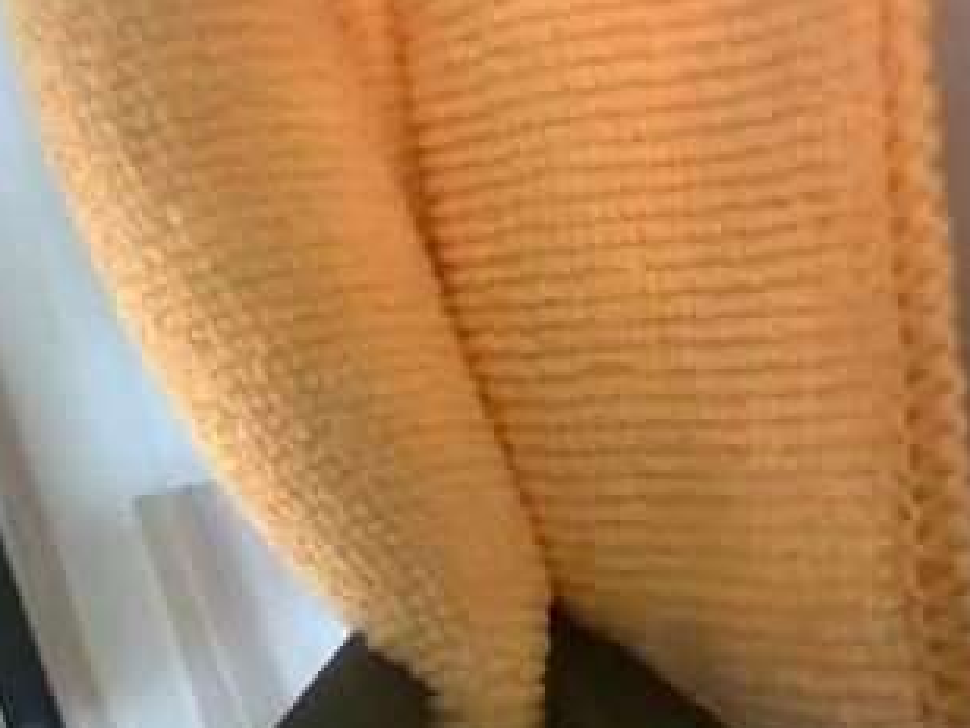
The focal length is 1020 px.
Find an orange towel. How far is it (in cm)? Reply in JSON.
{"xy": [492, 140], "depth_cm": 8.5}
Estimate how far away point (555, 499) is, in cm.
8.9
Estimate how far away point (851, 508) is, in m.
0.072
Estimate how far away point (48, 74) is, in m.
0.086
